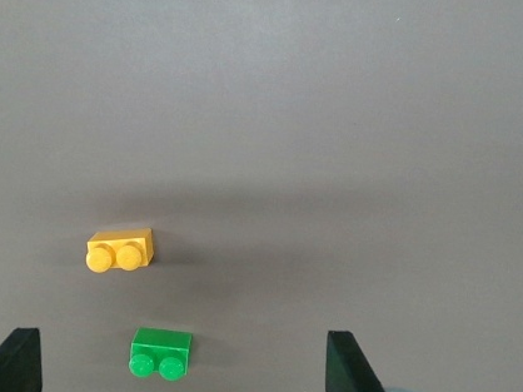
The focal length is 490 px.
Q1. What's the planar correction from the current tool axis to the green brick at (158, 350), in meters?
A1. The alignment correction needed for the green brick at (158, 350) in the gripper's frame is 0.053 m to the left and 0.176 m down.

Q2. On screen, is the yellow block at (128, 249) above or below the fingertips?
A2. In the 2D image, the yellow block at (128, 249) is above the fingertips.

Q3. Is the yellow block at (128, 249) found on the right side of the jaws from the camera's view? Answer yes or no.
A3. no

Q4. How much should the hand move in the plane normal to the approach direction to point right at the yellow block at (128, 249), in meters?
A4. Move 0.081 m to the left and 0.060 m down.

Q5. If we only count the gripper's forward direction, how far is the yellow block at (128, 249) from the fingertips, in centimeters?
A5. About 32.8 cm along the axis.

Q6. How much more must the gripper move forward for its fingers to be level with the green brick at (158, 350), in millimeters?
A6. 345 mm in the pointing direction.

